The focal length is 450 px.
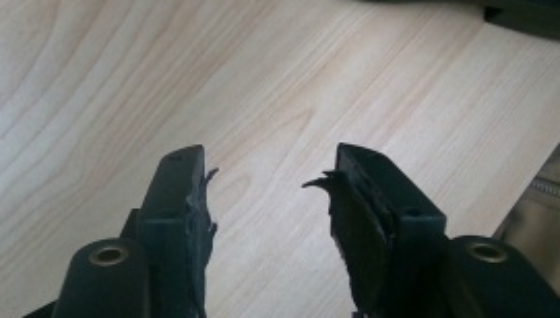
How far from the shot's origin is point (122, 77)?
212 millimetres

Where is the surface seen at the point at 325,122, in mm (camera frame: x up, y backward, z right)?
(19, -242, 23)

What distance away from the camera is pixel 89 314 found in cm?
6.0

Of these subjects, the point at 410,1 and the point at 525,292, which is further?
the point at 410,1

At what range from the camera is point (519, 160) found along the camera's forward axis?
0.277m

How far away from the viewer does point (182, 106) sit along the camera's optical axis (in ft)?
0.720

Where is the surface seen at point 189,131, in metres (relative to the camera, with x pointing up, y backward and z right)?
(0.014, -0.219, -0.045)

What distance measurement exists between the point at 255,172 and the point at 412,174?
0.293 ft

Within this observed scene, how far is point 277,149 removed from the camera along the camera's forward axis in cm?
23.1

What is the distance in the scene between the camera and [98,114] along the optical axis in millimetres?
207

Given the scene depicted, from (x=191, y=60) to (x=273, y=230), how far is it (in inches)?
3.70

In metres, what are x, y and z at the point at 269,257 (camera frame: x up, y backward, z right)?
(-0.049, -0.223, -0.006)

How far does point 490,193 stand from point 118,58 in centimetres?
21.7

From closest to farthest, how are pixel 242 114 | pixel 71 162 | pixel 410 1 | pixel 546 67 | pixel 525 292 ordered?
pixel 525 292
pixel 71 162
pixel 242 114
pixel 410 1
pixel 546 67

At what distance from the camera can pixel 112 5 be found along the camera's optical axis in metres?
0.215

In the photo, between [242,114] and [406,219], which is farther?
[242,114]

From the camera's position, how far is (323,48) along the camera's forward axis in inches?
9.71

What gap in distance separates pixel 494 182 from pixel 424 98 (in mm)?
65

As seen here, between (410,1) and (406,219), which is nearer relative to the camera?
(406,219)

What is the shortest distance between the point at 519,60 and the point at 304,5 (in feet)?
0.452

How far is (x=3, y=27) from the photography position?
0.651 feet

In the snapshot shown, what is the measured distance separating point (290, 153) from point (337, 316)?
0.088 metres

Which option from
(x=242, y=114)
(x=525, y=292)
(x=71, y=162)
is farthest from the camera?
(x=242, y=114)
